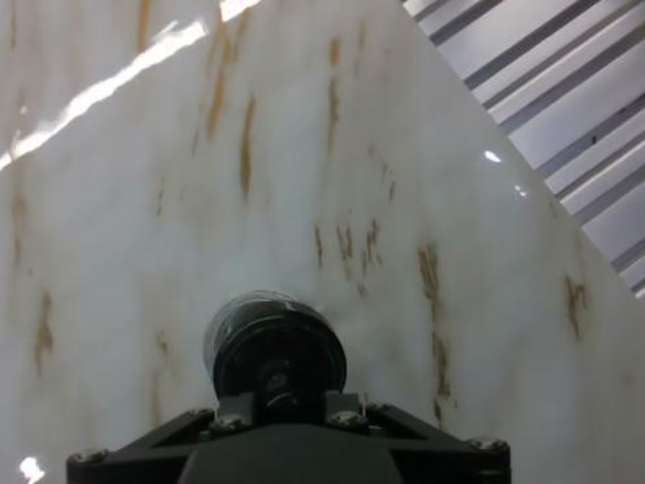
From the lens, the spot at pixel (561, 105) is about 43 centimetres away.
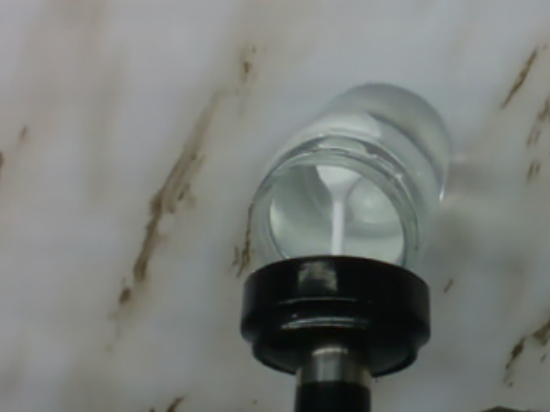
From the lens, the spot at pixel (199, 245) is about 40 centimetres away.
